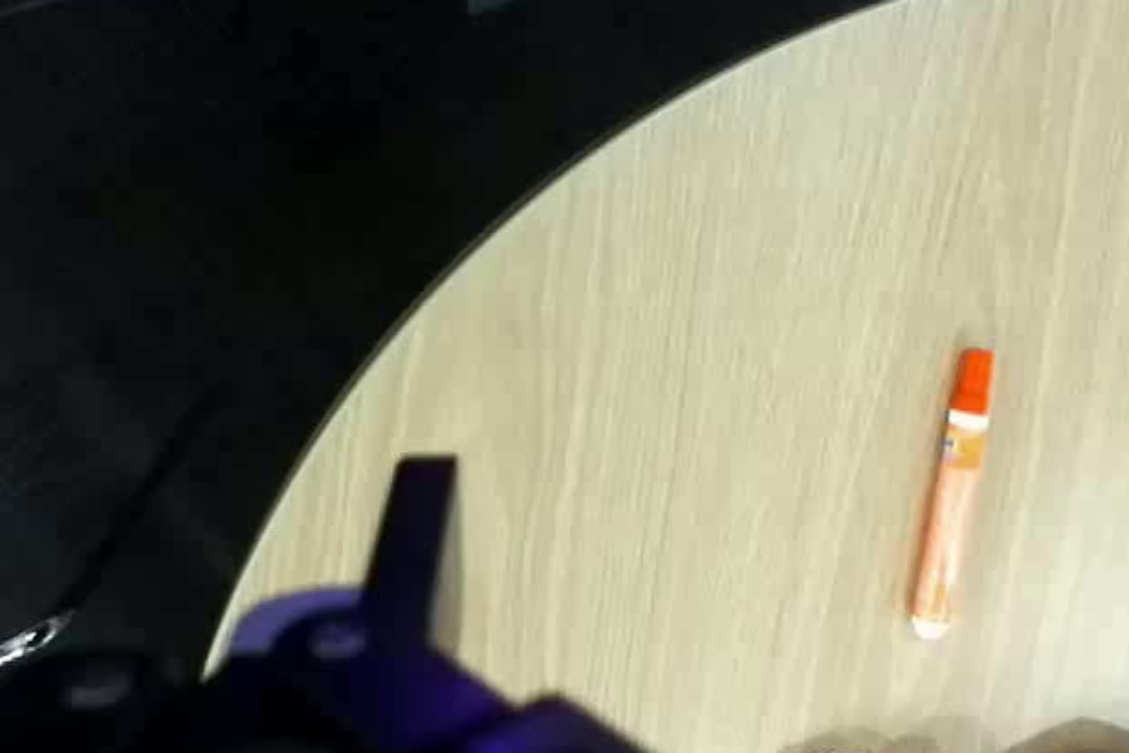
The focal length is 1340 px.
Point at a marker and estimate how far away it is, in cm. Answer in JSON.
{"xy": [953, 493], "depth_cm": 58.9}
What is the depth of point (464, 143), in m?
1.268
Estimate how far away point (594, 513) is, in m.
0.579
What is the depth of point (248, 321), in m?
1.277
